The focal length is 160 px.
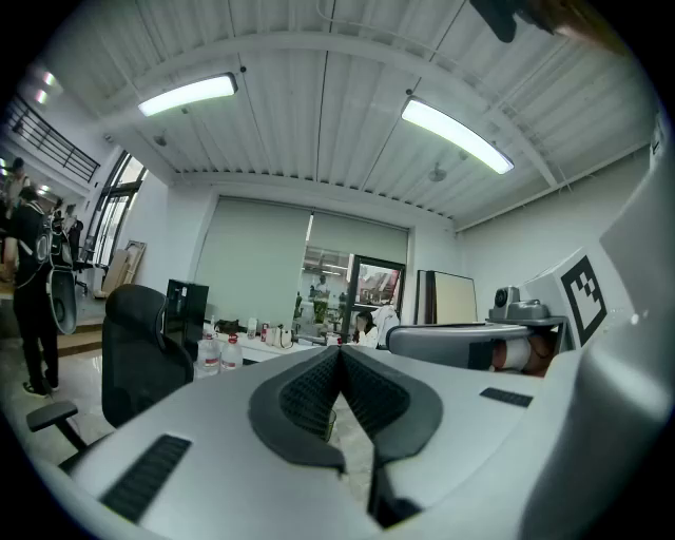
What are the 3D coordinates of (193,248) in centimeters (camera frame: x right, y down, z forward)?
(-225.6, -32.6, 201.5)

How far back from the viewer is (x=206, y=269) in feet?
7.128

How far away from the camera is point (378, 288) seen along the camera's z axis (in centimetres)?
276.4

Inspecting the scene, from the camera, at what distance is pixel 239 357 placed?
5.366ft

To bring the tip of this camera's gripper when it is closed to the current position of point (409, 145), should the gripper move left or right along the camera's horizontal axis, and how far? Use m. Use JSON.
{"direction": "right", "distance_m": 0.790}

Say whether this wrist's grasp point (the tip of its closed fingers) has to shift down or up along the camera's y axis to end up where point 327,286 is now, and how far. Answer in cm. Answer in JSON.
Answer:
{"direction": "down", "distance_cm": 23.1}

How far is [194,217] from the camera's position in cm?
206.1

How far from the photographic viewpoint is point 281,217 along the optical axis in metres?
2.483

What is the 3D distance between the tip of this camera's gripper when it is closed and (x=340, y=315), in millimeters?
2592

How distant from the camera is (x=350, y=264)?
105.08 inches

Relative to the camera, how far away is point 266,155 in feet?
5.900

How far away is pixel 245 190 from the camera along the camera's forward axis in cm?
226.0

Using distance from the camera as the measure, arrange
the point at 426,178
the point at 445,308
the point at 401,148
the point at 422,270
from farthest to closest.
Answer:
the point at 422,270 > the point at 445,308 > the point at 426,178 > the point at 401,148

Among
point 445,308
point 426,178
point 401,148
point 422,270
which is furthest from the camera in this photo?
point 422,270

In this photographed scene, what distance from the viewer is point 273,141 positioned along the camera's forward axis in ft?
5.169

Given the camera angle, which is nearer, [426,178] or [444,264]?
[426,178]

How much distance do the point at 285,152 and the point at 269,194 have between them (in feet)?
2.578

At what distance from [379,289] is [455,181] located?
2.066 metres

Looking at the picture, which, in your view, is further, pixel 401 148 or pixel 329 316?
pixel 329 316

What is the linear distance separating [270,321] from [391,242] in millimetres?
2438

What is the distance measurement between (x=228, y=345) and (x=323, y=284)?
63.22 inches

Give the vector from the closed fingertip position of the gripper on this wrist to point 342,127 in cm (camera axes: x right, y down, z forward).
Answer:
(5.0, -149.5, 119.4)

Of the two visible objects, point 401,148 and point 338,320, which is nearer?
point 401,148

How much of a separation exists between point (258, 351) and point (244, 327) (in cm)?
45.9

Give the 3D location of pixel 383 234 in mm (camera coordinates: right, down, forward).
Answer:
(838, -616, 2762)

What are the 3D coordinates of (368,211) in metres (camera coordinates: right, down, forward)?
(0.534, -0.961, 2.548)

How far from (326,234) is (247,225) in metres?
1.323
